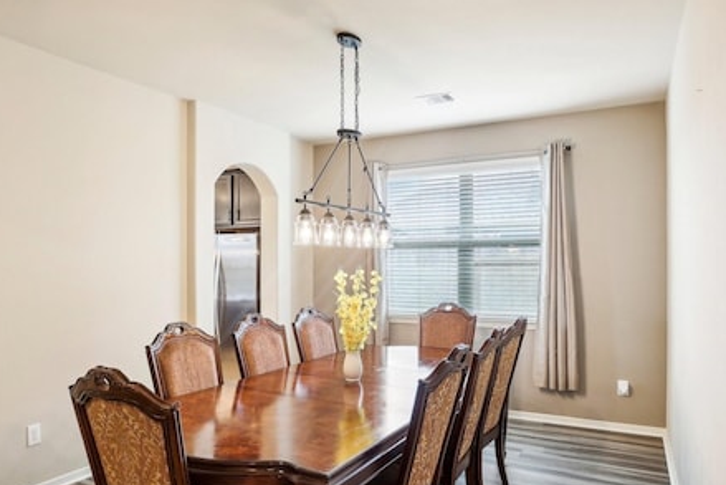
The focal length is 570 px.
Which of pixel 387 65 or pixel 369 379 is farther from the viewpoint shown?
pixel 387 65

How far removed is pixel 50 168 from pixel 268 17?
1.64 meters

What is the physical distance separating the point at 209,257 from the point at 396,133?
7.29 feet

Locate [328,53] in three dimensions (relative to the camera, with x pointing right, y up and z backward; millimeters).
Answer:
(-214, 1123, -3422)

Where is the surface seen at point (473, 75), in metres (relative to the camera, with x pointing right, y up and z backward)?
(0.73, 1.11, -3.88)

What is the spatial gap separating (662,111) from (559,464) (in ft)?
9.21

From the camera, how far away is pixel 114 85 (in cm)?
380

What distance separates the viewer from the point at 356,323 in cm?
295

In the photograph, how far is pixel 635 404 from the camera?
4600mm

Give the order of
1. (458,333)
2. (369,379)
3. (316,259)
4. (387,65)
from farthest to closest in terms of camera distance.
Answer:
(316,259)
(458,333)
(387,65)
(369,379)

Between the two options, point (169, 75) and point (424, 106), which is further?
point (424, 106)

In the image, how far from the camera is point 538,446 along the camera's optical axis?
424cm

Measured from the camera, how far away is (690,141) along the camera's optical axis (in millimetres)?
2729

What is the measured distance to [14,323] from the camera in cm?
314

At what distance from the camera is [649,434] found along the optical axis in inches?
177

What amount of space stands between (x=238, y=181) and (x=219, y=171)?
994 mm

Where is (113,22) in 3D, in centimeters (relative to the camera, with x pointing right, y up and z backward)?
(-131, 115, -294)

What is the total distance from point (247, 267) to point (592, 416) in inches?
129

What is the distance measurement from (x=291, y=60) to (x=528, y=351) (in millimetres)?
3190

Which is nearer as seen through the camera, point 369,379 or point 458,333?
point 369,379

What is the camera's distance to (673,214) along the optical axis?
3.70m

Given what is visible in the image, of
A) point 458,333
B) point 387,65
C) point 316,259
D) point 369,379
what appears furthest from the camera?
point 316,259

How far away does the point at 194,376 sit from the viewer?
286 cm
